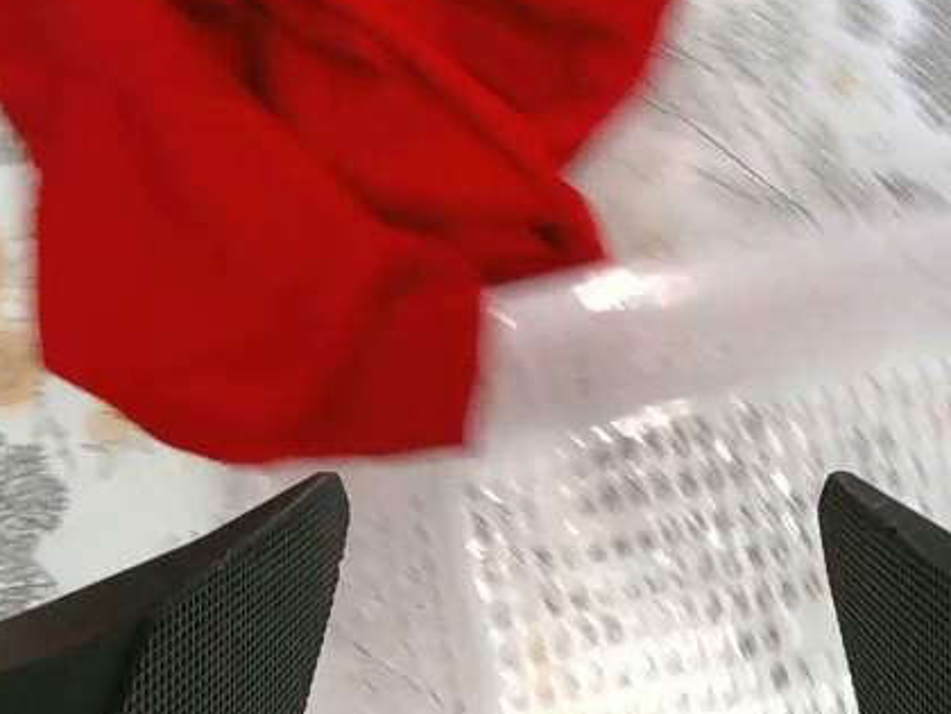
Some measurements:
- If the red cloth near [300, 62] were nudged away from the picture's centre line, which way would it travel, right or left?
- Left
- To retreat from the red cloth near [300, 62], should a gripper at the image's centre head left or right in the picture?
- Right
